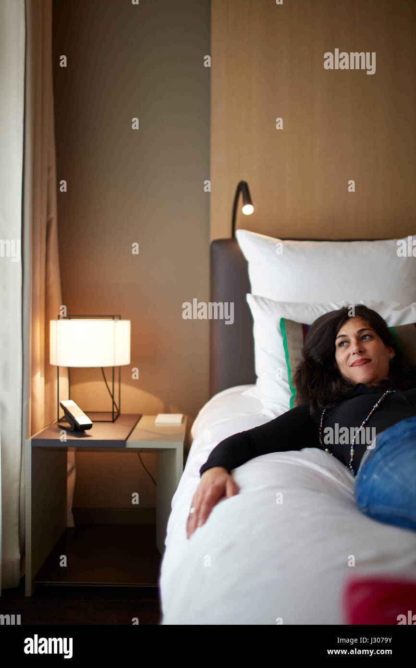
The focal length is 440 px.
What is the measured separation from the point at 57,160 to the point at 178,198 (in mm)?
640

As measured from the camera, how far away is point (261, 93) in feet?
7.00

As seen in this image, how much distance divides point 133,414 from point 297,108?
170 cm

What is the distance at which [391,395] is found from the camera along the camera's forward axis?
120 centimetres

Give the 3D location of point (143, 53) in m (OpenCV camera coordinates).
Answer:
(-0.32, -1.41, 2.19)

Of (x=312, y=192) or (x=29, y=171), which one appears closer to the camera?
(x=29, y=171)

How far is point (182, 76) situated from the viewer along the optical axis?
7.23 feet

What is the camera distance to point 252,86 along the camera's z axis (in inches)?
83.7

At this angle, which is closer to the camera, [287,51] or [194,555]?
[194,555]

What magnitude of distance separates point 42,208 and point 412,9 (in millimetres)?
2016

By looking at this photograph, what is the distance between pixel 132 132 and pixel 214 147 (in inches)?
17.1

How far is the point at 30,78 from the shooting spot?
171cm

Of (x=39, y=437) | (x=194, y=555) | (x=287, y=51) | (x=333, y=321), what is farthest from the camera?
(x=287, y=51)

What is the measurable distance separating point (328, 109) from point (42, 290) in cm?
162

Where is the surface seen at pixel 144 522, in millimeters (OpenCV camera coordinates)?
(-321, 950, 2203)

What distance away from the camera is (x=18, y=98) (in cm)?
166

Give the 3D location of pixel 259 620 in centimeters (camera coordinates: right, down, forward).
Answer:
(7, 39, 59)

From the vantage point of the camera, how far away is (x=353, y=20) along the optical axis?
2125 millimetres

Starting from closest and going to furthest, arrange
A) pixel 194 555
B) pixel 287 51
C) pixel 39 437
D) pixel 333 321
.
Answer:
pixel 194 555, pixel 333 321, pixel 39 437, pixel 287 51

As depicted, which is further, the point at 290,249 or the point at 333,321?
the point at 290,249

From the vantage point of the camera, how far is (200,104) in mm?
2219

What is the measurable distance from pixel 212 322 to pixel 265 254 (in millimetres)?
421

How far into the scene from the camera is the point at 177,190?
2240 mm
